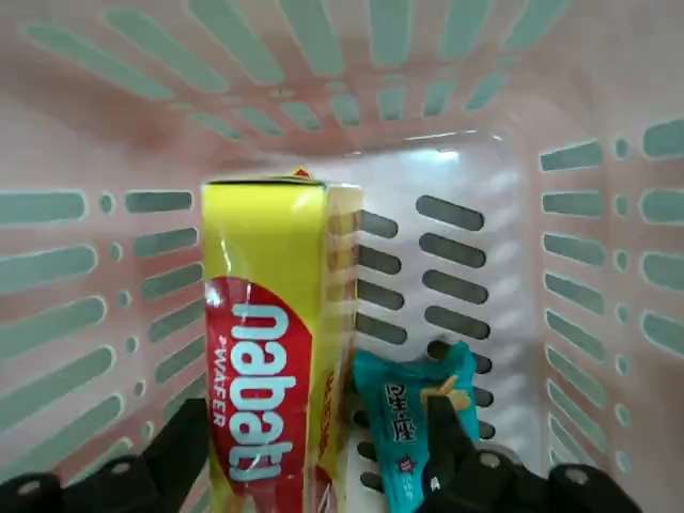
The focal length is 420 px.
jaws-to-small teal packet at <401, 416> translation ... right 0.033 meters; down 0.016 meters; forward 0.021 meters
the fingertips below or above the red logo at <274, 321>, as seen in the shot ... below
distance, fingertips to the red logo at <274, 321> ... 0.054 meters
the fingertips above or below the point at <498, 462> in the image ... above
